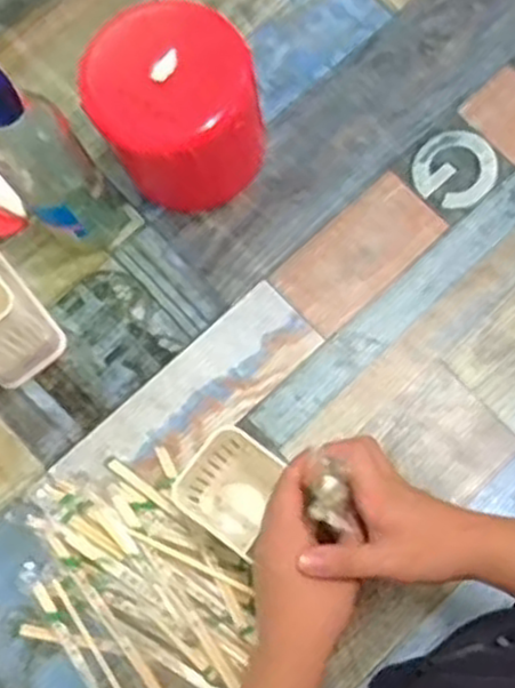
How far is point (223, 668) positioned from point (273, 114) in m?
0.54

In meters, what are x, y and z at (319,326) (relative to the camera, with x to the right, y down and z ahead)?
(0.061, -0.016, 0.806)

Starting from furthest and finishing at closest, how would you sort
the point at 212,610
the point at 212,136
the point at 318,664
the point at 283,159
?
1. the point at 283,159
2. the point at 212,136
3. the point at 212,610
4. the point at 318,664

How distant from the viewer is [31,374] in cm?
82.2

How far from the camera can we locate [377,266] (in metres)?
0.82

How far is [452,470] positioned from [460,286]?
0.18 meters

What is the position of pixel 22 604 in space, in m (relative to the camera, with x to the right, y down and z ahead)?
(-0.210, 0.235, 0.771)

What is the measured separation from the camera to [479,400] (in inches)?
30.14

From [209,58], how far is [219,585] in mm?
453

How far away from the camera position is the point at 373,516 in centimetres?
55.3

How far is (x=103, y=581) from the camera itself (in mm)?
731

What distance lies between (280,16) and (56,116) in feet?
1.00

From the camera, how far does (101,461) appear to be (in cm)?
79.5

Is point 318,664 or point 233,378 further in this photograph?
point 233,378

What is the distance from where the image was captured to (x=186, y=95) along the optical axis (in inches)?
29.18

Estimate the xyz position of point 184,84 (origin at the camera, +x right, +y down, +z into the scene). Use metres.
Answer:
(-0.060, -0.222, 0.745)

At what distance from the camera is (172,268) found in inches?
33.04

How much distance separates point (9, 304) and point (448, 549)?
1.376ft

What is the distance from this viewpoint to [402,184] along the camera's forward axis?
2.739ft

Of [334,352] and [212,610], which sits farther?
[334,352]

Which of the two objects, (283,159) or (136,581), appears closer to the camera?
(136,581)

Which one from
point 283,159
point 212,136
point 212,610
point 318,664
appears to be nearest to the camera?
point 318,664

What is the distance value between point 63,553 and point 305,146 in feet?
1.49
